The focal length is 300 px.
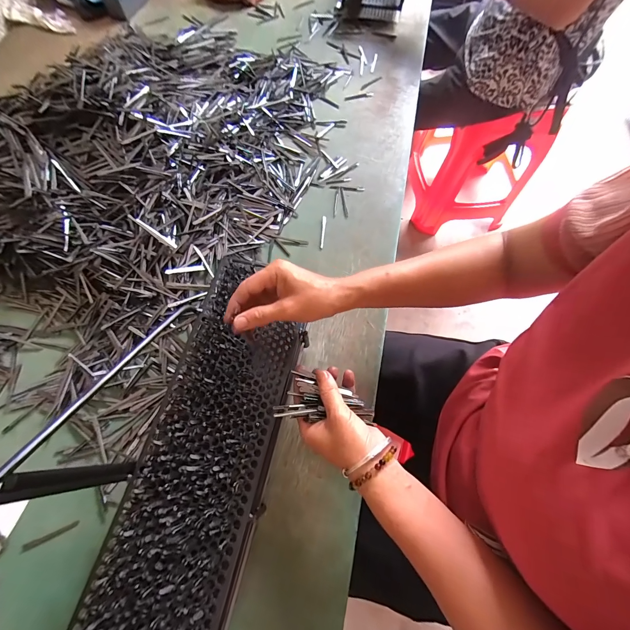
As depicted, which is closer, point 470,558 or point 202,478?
point 470,558

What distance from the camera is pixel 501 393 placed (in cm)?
27.9

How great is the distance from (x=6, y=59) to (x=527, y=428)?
1317 millimetres

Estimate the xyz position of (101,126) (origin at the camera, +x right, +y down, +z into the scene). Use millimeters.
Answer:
(-361, -320, 506)

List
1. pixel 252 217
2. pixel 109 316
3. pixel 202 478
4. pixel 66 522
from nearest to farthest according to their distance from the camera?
1. pixel 202 478
2. pixel 66 522
3. pixel 109 316
4. pixel 252 217

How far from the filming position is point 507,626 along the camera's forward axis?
23.2 centimetres

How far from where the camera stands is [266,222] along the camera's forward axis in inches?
21.22

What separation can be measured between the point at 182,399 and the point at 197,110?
1.895 feet

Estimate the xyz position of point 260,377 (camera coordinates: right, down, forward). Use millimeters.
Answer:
(-69, 79, 378)

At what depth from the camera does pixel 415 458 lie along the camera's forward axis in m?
0.459

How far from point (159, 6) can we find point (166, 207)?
75.0cm

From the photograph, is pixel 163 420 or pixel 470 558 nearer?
pixel 470 558

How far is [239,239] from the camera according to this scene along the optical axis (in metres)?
0.534

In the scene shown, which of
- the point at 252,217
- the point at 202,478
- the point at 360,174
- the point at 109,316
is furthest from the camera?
the point at 360,174

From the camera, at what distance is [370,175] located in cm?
60.2

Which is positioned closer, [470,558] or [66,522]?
[470,558]

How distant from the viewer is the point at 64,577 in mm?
364

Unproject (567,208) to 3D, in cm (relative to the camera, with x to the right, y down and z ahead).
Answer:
(22.7, -9.6, 26.9)

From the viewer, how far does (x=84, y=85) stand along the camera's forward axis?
1.582 feet

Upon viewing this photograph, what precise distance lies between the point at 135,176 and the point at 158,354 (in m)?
0.303

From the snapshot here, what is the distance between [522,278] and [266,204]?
422 millimetres

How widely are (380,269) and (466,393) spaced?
0.205 metres

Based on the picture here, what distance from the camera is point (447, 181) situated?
3.634 feet
